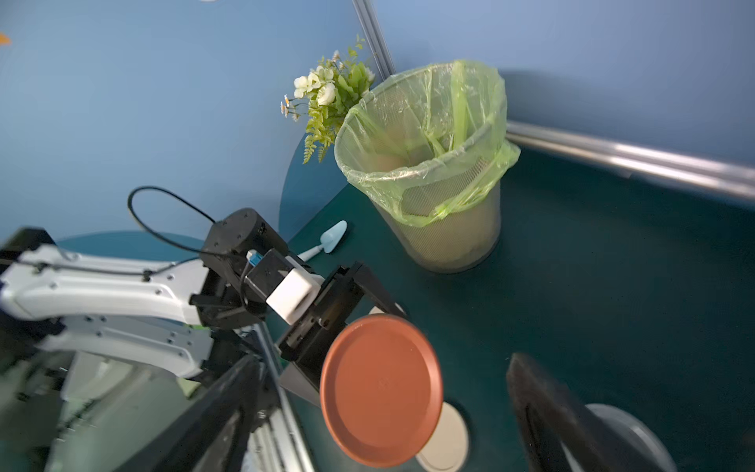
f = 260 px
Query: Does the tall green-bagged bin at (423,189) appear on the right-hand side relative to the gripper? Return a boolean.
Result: True
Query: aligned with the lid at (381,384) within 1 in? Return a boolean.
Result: False
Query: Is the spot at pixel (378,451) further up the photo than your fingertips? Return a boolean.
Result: False
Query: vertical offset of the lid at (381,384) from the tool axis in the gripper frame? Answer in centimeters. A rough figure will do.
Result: Down: 7 cm
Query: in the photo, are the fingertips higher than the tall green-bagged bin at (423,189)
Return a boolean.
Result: False
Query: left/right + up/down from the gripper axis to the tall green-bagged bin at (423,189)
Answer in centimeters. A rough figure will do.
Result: Right: 6 cm, down: 3 cm
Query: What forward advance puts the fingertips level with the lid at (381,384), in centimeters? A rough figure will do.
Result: 5 cm
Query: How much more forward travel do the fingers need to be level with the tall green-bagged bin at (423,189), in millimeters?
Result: 262 mm
